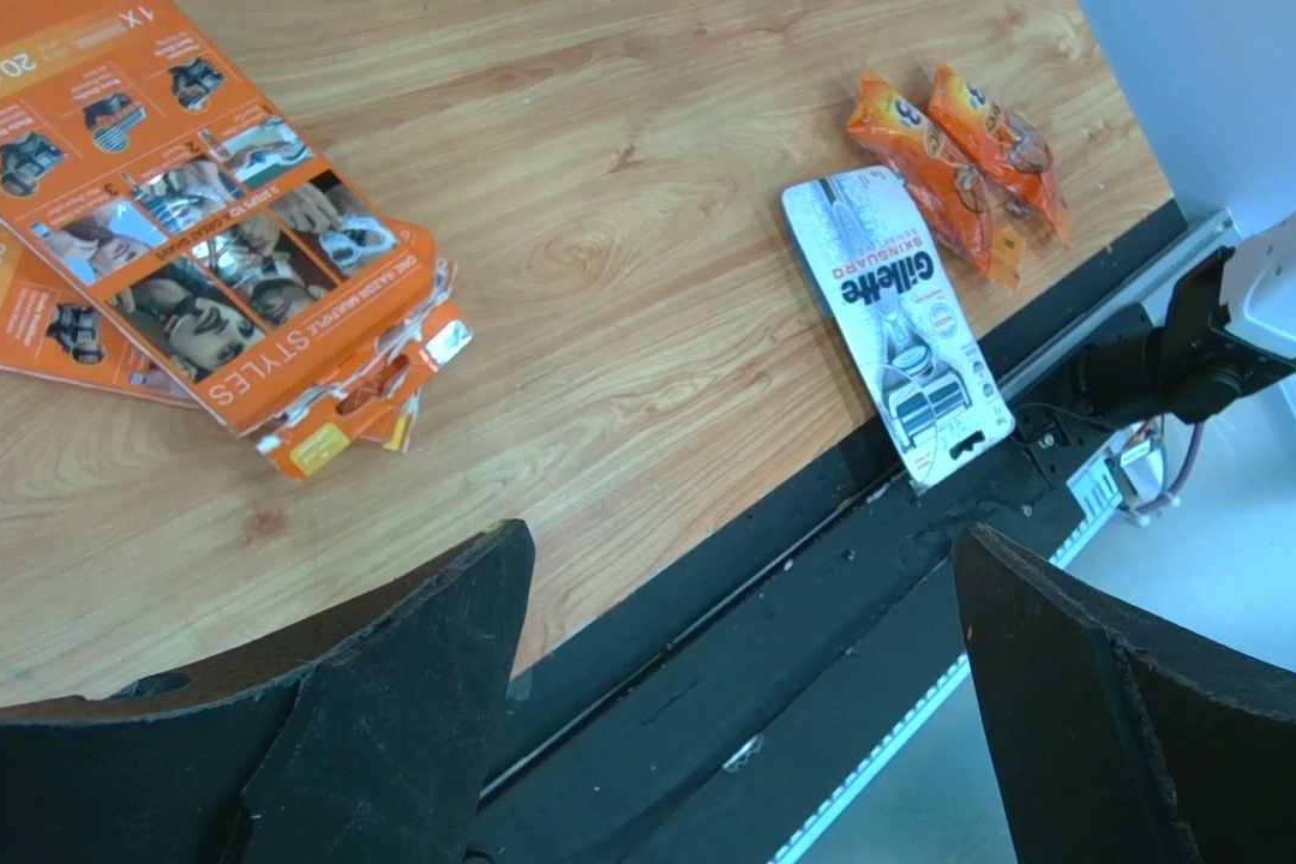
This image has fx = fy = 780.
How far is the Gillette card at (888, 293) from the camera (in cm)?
48.6
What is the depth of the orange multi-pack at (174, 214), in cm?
29.4
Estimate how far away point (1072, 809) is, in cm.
9.5
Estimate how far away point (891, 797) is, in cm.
44.2
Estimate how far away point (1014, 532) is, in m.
0.52
